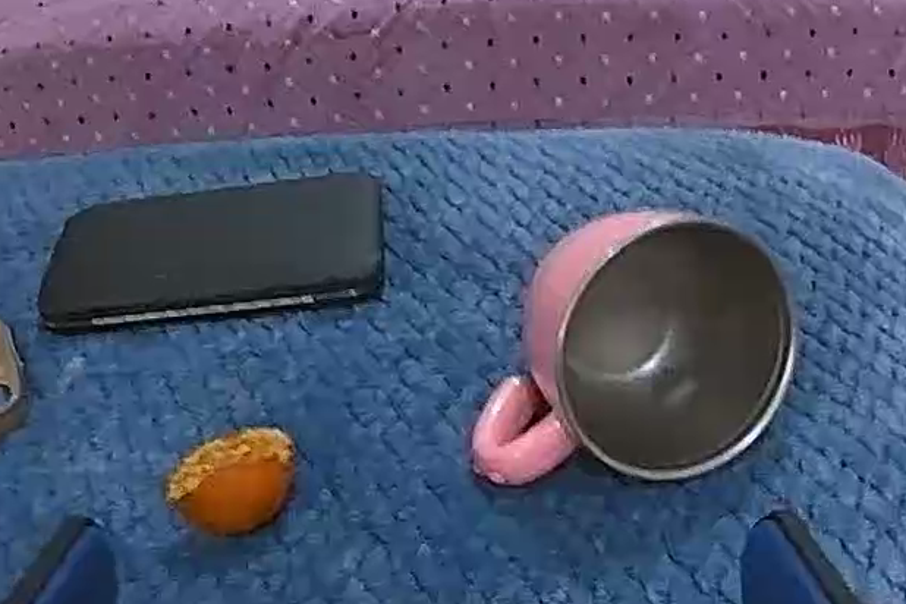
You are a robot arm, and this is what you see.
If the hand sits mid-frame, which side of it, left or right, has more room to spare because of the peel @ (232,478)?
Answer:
right
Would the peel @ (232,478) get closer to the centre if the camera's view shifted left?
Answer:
yes
